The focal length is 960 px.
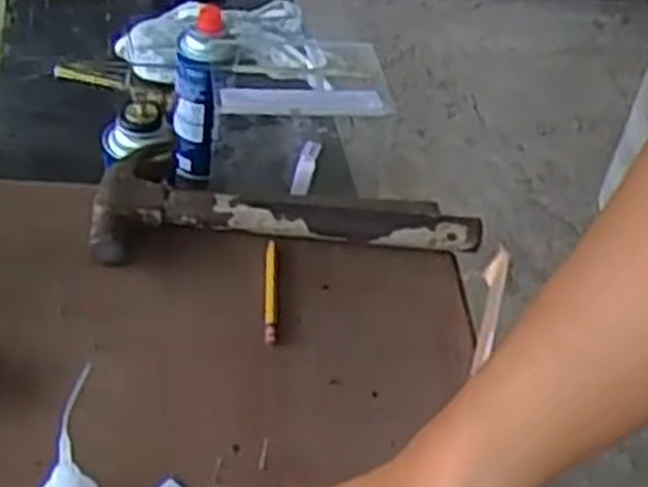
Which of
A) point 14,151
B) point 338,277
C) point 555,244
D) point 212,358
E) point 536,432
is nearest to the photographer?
point 536,432

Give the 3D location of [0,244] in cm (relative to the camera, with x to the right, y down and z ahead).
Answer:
(-23.4, 0.1, 68.7)

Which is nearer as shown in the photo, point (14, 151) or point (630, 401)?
point (630, 401)

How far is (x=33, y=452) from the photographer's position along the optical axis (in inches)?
22.98

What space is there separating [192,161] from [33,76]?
0.240 m

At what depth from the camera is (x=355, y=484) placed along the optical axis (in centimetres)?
40.6

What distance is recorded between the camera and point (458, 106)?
2240 millimetres

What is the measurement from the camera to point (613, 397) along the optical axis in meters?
0.387

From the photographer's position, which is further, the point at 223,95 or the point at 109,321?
the point at 223,95

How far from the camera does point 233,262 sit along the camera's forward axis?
0.719m

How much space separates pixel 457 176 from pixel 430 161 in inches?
2.74

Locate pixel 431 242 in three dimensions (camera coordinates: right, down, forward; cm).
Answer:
(8.3, -0.1, 75.0)

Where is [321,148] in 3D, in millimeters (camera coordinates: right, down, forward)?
(-2, -83, 841)

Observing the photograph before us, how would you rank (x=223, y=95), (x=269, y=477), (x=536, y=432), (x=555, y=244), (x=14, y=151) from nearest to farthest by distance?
(x=536, y=432) < (x=269, y=477) < (x=223, y=95) < (x=14, y=151) < (x=555, y=244)

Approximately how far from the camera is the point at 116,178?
28.30 inches

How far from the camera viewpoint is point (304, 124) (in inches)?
32.94

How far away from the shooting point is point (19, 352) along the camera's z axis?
2.076 feet

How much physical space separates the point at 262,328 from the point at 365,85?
0.285 m

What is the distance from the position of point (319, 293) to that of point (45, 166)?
49.2 cm

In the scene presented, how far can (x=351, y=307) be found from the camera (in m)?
0.701

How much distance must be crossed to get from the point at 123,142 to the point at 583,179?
4.816 feet

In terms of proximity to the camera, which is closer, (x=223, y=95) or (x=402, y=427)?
(x=402, y=427)

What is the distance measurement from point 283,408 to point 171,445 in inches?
3.15
